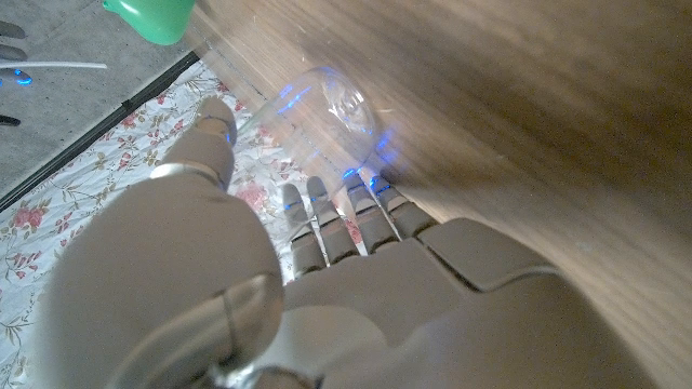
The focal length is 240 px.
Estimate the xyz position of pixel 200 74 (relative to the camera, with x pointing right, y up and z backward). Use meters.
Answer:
(-0.445, 0.369, -0.769)

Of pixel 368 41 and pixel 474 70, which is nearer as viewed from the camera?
pixel 474 70

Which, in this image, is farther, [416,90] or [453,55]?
[416,90]

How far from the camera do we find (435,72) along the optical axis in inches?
3.30

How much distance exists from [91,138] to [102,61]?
0.723 ft

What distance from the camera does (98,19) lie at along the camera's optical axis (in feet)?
2.151

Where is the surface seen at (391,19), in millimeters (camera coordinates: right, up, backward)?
(18, 57, -83)

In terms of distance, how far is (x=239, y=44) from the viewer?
0.265 m

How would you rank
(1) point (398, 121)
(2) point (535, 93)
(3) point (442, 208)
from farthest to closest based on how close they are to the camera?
1. (3) point (442, 208)
2. (1) point (398, 121)
3. (2) point (535, 93)

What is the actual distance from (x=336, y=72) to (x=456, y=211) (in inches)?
3.82

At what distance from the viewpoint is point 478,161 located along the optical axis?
0.317 ft

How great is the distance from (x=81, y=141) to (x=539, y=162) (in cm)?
113.0

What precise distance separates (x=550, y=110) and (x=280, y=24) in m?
0.150

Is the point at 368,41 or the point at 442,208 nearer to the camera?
the point at 368,41

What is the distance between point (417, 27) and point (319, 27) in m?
0.062

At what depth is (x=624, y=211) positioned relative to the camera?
0.215 ft

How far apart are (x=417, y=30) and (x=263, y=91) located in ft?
0.979

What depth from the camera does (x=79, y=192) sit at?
2.282ft

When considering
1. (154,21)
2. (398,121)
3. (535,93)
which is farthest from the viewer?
(154,21)

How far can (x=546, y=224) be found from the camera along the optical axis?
91mm

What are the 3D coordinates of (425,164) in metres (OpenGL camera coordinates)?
(0.045, 0.017, -0.130)

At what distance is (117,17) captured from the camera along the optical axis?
677 millimetres

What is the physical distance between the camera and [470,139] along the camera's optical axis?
0.092m
